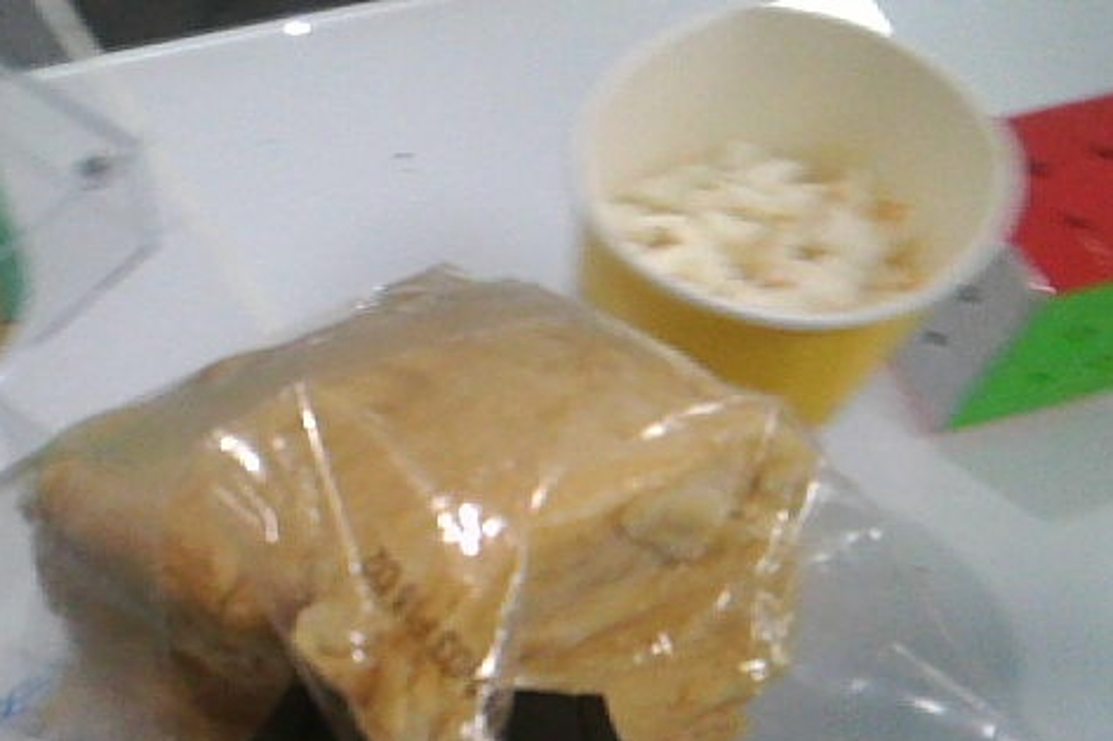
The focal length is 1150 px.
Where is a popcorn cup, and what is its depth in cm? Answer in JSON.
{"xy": [812, 88], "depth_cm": 35.6}
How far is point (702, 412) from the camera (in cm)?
12.8
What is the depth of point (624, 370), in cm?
13.2
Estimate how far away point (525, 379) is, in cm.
12.8
